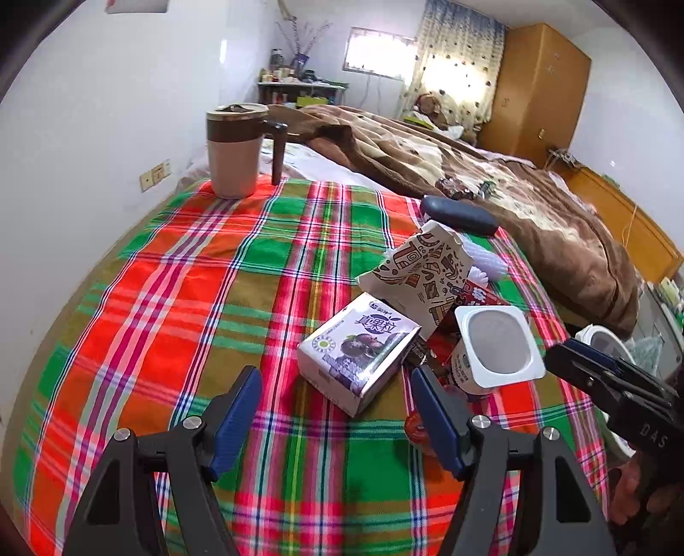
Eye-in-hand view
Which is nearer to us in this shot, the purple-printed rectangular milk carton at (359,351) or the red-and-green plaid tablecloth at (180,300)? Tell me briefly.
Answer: Looks like the purple-printed rectangular milk carton.
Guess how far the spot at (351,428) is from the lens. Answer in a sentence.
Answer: It's roughly 15.6 cm from the lens.
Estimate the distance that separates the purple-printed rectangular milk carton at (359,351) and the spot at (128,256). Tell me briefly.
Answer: Approximately 27.6 cm.
